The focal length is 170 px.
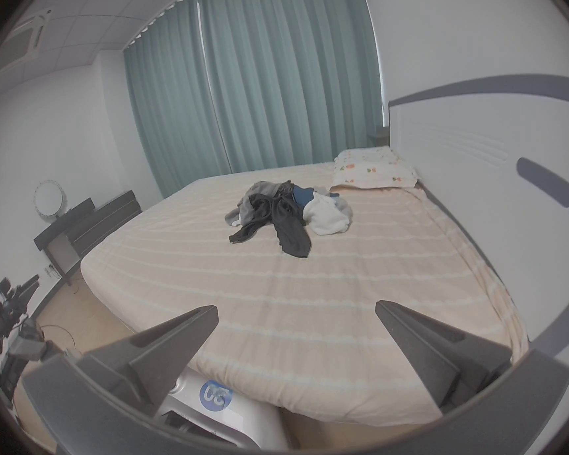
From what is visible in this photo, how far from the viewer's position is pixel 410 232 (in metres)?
0.45

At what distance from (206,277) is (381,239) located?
1.744 feet

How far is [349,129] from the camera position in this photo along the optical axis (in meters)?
1.43

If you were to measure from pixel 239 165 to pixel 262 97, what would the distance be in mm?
809

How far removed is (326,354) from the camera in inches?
9.83

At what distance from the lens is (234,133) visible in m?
1.71

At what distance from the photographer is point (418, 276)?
32.4 centimetres

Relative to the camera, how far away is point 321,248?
1.608 ft

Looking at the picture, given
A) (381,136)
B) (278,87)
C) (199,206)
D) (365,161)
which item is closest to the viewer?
(365,161)

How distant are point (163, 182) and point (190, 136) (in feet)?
3.55

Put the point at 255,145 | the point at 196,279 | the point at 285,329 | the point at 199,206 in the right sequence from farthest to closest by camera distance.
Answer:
the point at 255,145 → the point at 199,206 → the point at 196,279 → the point at 285,329

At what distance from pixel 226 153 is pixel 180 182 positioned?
104.7 cm

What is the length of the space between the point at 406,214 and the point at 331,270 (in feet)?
1.25

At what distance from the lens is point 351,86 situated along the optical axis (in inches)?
46.61

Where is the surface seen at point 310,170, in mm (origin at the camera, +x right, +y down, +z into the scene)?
(195, -425, 1220)

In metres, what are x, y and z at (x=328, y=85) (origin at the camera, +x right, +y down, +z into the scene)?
(0.386, -1.282, 1.226)

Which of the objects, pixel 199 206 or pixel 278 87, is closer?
pixel 199 206

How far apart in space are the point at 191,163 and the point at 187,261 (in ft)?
6.75

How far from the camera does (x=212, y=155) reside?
1.94m

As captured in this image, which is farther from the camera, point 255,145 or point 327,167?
point 255,145

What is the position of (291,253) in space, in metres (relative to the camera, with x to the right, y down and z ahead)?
(0.020, 0.074, 0.490)

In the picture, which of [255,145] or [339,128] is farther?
[255,145]

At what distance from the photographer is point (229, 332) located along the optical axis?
0.32m
